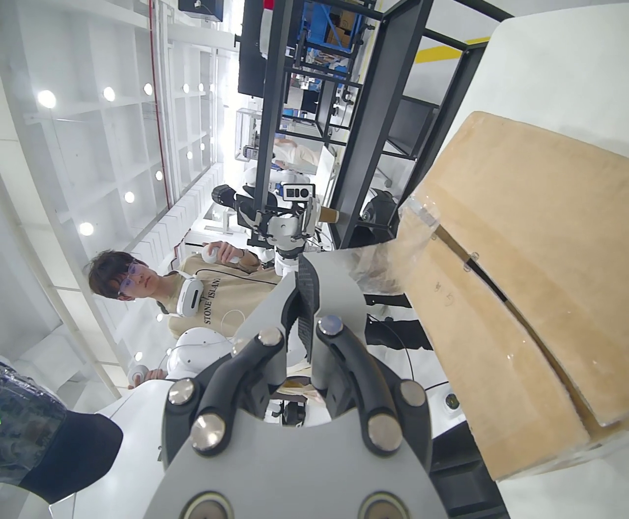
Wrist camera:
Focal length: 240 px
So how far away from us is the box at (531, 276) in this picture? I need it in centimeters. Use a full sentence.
The range from the camera to the box at (531, 276) is 17.7 centimetres.
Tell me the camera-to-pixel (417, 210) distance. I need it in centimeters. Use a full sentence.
Pixel (417, 210) appears at a camera distance of 32.7 centimetres.
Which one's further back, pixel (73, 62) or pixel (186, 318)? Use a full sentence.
Of pixel (73, 62) and pixel (186, 318), the one sitting further away is pixel (73, 62).
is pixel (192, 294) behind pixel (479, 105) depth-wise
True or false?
True.
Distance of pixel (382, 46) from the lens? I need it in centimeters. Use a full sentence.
Pixel (382, 46) appears at a camera distance of 76.6 centimetres.
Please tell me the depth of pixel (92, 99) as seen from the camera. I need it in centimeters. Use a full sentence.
The distance between the lens and pixel (92, 99) is 359.2 centimetres.
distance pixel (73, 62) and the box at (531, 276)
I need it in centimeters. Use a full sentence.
Measured in 3D, the distance from pixel (73, 62) to the box at (531, 276) is 551.1 centimetres.
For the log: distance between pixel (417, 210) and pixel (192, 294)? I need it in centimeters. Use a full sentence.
The estimated distance from pixel (192, 294) to pixel (417, 210) is 88.1 centimetres.
